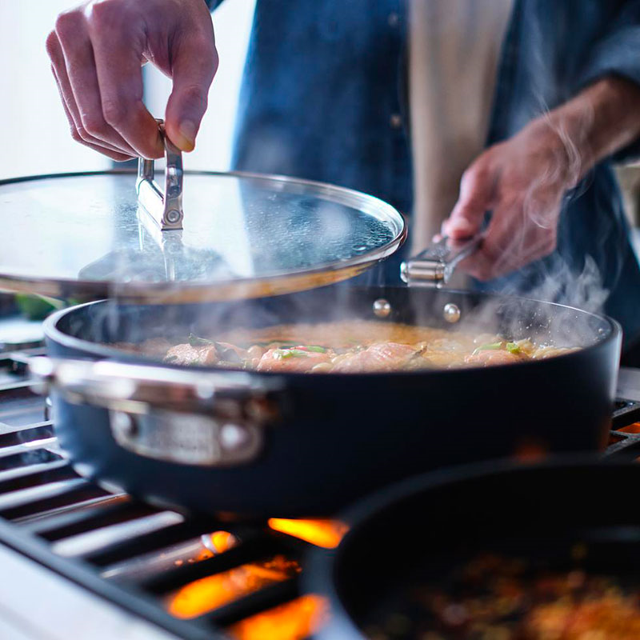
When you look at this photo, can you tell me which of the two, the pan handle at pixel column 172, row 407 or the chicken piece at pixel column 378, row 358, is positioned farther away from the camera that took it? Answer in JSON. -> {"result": "chicken piece"}
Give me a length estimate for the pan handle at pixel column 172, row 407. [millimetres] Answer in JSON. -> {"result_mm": 110}
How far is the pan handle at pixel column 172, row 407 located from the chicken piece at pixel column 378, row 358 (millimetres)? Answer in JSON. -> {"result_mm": 197}
